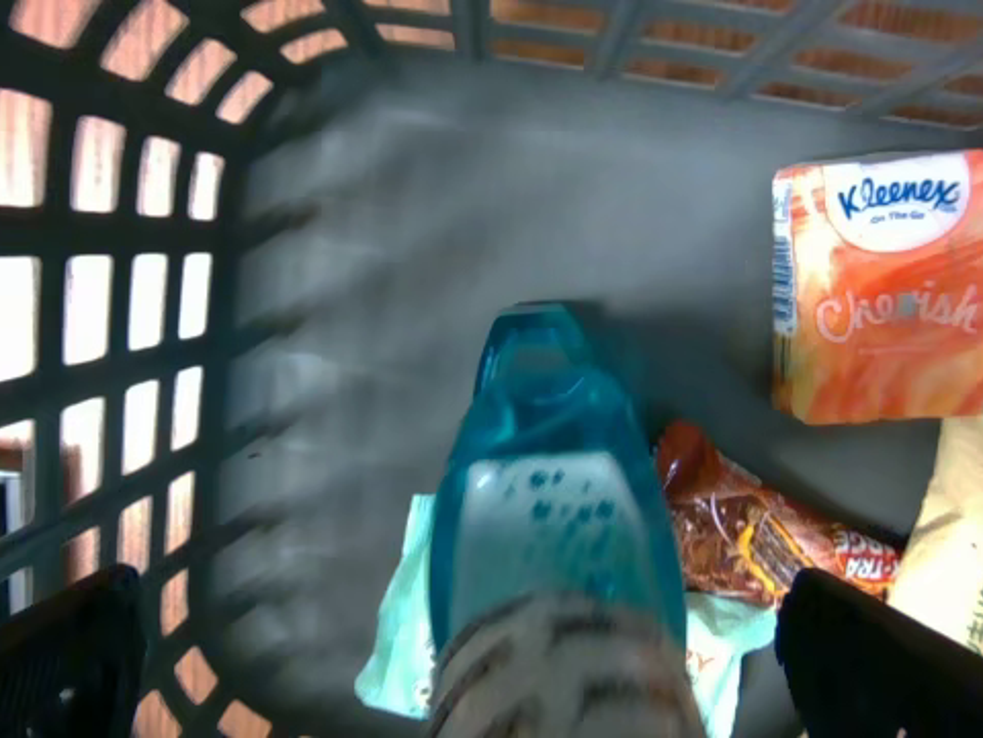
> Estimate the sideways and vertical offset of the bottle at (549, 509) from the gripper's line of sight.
Right by 1.3 cm / up by 1.6 cm.
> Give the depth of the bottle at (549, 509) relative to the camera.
Roughly 9.0 cm.
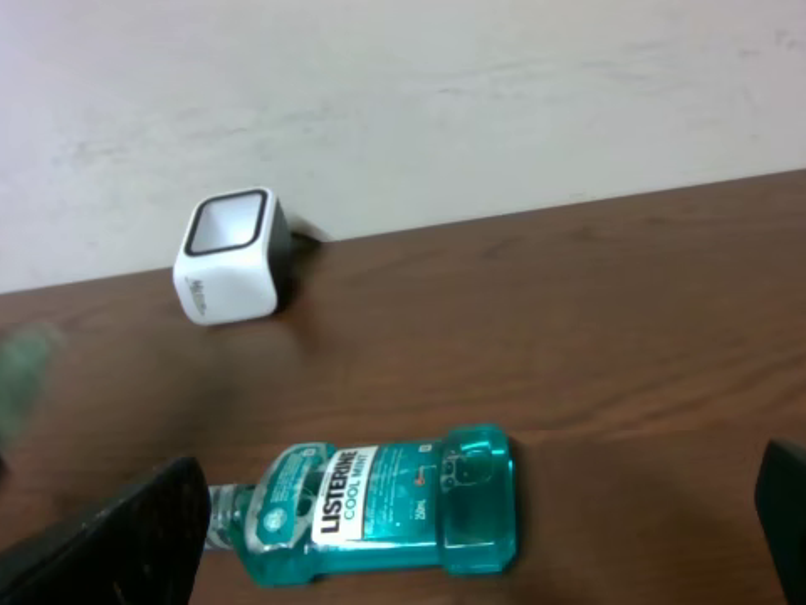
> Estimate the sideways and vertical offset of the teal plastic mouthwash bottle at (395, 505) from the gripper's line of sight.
Left by 3.5 cm / down by 11.9 cm.
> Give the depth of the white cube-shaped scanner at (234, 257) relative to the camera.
Roughly 46.9 cm.
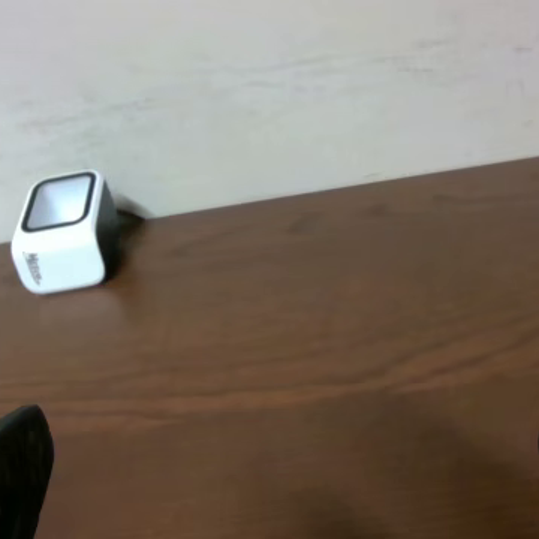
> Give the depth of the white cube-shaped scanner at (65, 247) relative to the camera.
Roughly 46.6 cm.
